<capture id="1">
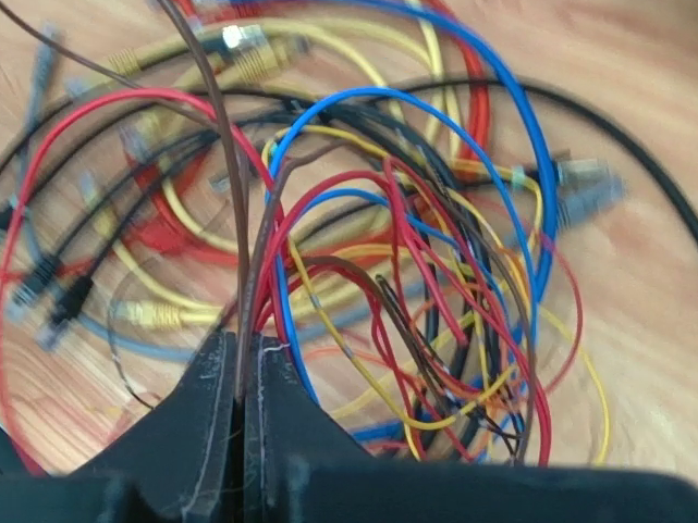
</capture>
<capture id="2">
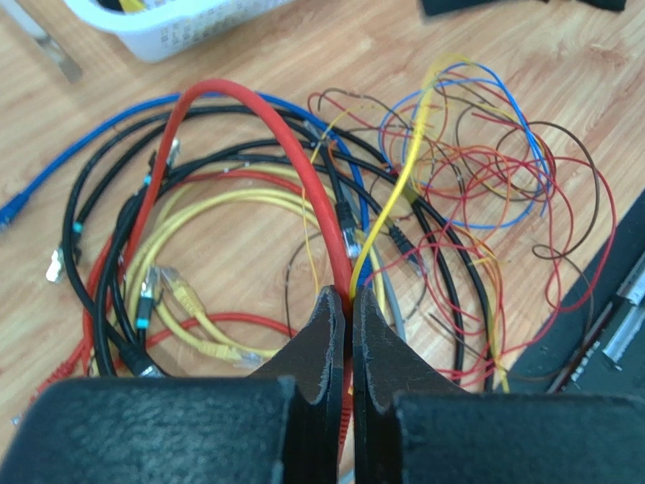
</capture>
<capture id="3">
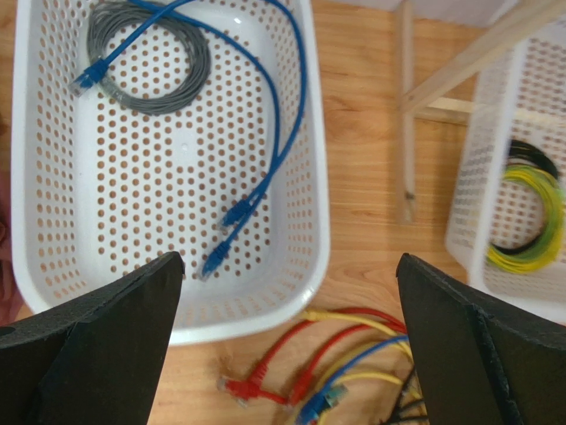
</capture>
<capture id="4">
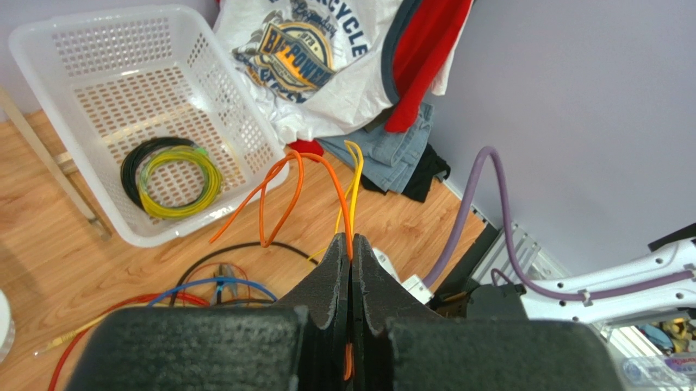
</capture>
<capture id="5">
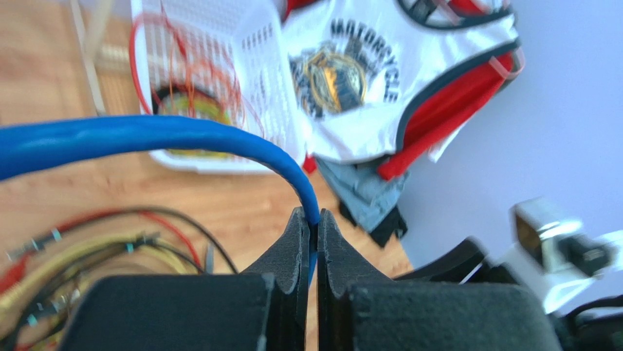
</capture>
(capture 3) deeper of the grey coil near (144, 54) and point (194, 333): the grey coil near (144, 54)
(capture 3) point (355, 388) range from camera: 39.8 centimetres
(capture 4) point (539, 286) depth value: 38.0 centimetres
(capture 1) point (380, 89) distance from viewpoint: 37.1 centimetres
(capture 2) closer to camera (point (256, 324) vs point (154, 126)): point (256, 324)
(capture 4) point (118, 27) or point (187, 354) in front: point (187, 354)
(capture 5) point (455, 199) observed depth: 74.2 centimetres
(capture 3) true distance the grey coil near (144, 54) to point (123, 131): 8.6 centimetres
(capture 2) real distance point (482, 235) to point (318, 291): 14.7 centimetres
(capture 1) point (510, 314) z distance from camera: 33.8 centimetres
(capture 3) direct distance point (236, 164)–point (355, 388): 26.7 centimetres
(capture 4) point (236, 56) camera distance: 65.2 centimetres
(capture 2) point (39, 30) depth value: 38.6 centimetres
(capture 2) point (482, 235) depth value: 36.1 centimetres
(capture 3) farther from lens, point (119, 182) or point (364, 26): point (364, 26)
